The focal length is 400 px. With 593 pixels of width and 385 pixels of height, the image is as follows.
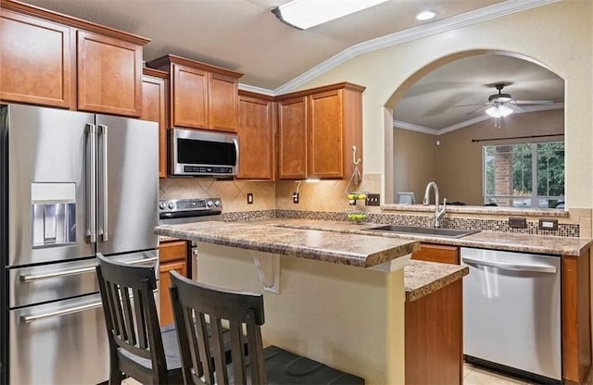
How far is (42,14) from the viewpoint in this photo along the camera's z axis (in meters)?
2.40

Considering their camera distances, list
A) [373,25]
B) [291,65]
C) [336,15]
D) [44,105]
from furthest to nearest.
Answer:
1. [291,65]
2. [373,25]
3. [336,15]
4. [44,105]

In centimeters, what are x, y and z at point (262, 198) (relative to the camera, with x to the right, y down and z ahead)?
(-39, 7, 466)

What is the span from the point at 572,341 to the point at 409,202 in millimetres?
4488

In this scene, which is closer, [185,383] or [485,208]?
[185,383]

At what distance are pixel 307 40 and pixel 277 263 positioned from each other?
2.73 metres

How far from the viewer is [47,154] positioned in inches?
91.5

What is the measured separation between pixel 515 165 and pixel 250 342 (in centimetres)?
855

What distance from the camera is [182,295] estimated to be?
113cm

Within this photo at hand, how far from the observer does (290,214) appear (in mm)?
4637

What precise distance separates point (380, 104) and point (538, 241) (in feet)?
6.12

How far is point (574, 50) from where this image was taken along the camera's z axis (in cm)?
285

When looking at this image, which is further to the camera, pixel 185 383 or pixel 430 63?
pixel 430 63

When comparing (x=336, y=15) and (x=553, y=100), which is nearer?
(x=336, y=15)

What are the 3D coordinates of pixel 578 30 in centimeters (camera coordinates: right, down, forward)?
(198, -114, 283)

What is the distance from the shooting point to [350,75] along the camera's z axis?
411 centimetres

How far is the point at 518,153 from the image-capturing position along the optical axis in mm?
8148

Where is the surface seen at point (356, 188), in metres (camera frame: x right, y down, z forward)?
(0.61, -0.04, 4.10)

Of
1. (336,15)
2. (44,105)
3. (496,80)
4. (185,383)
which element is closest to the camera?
(185,383)

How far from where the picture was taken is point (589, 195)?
110 inches

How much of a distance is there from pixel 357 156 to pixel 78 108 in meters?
2.44

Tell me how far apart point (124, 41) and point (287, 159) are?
1967 millimetres

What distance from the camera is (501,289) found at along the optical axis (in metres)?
2.66
